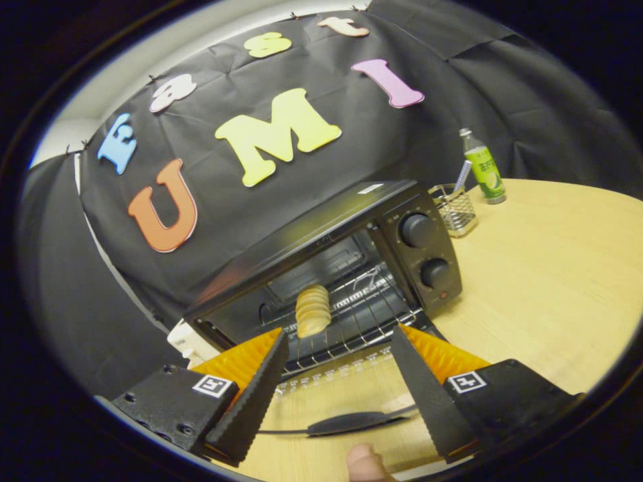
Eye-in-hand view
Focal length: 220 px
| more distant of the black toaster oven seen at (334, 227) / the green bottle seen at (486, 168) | the green bottle |
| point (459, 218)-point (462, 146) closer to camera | point (459, 218) |
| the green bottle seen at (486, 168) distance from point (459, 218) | 5.9 in |
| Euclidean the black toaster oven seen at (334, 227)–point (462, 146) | 28.6 in |
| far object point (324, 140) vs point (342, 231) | point (324, 140) |
